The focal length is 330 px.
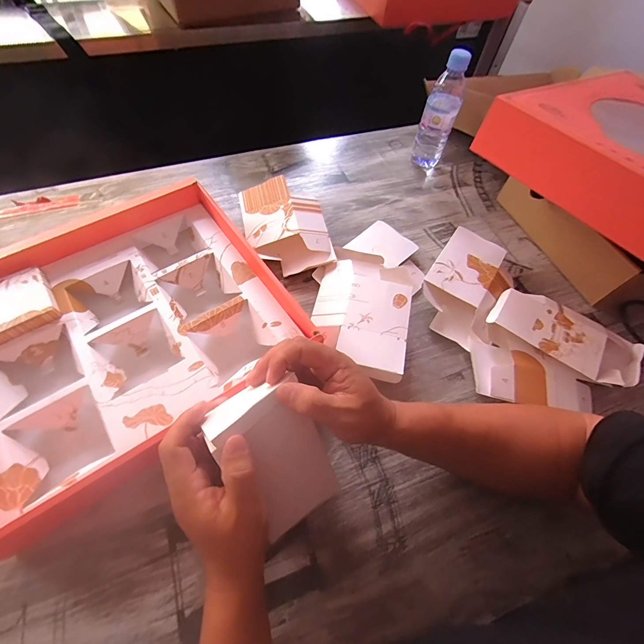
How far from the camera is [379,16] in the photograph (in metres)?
0.812

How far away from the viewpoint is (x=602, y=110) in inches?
19.69

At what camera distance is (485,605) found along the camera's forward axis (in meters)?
0.326

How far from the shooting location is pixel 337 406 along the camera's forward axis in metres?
0.273

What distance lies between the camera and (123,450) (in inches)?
13.24

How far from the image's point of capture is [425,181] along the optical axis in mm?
652

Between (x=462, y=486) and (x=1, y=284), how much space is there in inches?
24.03

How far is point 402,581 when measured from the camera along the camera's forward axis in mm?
329

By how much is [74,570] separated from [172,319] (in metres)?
0.267

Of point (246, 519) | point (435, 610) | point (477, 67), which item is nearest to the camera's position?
point (246, 519)

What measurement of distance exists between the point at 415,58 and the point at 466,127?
39.5 cm

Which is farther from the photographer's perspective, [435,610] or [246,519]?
[435,610]

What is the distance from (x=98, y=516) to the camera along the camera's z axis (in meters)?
0.334

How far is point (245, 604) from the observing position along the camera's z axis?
0.256 metres

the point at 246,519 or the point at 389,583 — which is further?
the point at 389,583

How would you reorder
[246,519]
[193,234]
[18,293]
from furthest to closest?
[193,234], [18,293], [246,519]

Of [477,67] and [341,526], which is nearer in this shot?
[341,526]

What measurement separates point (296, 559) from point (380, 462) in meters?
0.131

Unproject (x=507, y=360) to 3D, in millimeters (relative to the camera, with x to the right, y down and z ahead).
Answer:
(243, 51, 434)

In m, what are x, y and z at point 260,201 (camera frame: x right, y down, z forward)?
(-0.104, -0.201, 0.555)

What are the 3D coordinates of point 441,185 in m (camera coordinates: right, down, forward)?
(0.230, -0.262, 0.639)

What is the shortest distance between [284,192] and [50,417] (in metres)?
0.438

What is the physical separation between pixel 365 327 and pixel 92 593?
0.386 meters
